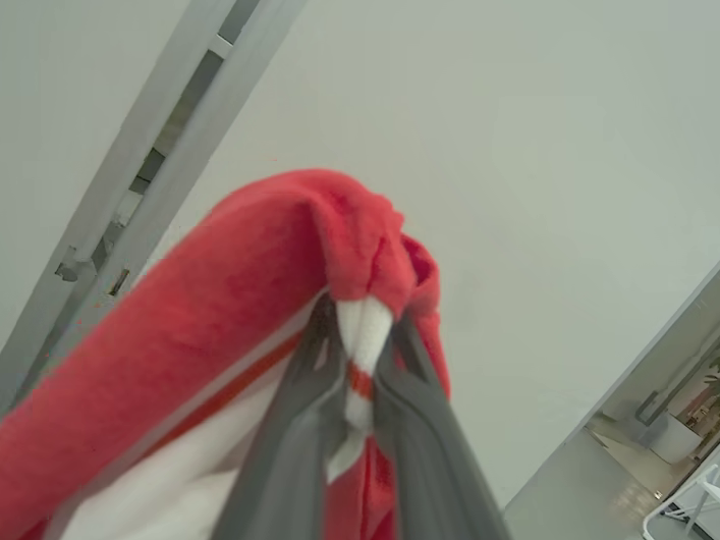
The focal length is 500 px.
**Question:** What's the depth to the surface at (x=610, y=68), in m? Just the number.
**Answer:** 0.717

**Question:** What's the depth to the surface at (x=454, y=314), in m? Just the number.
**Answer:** 0.809

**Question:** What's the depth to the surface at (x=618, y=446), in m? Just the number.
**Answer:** 4.083

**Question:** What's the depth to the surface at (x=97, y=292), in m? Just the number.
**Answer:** 0.543

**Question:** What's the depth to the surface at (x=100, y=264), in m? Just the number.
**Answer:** 0.533

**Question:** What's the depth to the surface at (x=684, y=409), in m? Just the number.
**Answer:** 4.448

